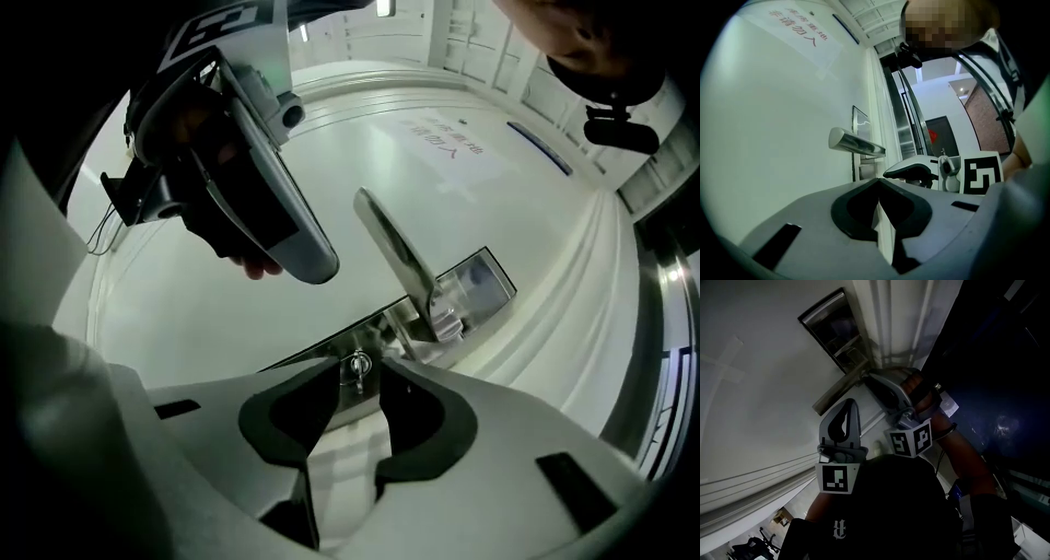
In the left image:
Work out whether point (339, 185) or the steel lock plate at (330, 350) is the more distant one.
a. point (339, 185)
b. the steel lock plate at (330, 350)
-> a. point (339, 185)
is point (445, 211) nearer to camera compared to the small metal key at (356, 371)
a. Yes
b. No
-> b. No
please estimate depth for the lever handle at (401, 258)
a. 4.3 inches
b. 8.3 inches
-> a. 4.3 inches
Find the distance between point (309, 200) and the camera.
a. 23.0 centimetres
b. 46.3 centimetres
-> a. 23.0 centimetres
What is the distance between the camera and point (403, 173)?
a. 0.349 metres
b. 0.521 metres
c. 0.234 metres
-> c. 0.234 metres
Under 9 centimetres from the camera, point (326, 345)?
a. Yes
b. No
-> b. No
